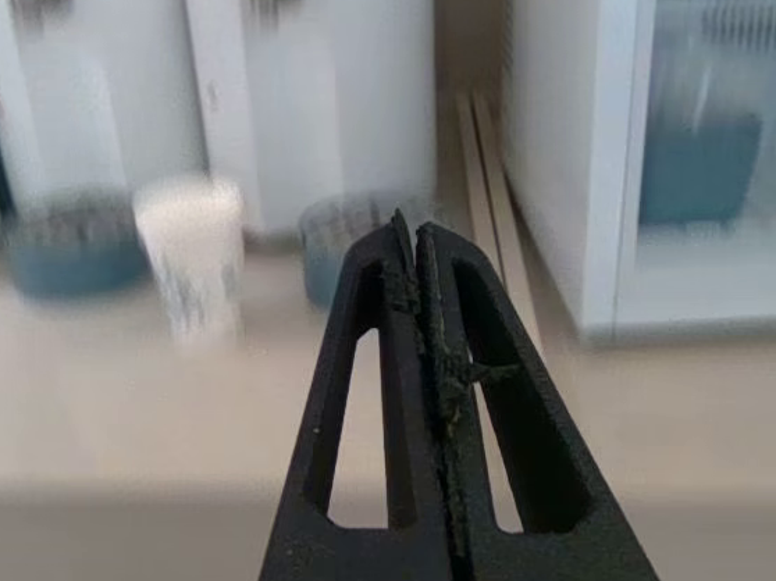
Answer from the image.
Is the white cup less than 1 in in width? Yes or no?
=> No.
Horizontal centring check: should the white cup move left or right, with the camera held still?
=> Right.
